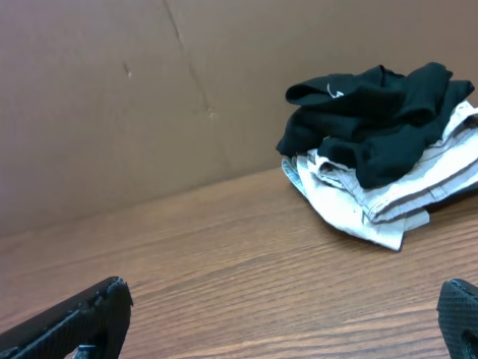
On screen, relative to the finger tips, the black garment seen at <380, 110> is higher.
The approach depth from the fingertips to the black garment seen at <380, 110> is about 31.2 centimeters.
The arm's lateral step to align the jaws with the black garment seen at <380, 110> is 11.2 centimeters to the right.
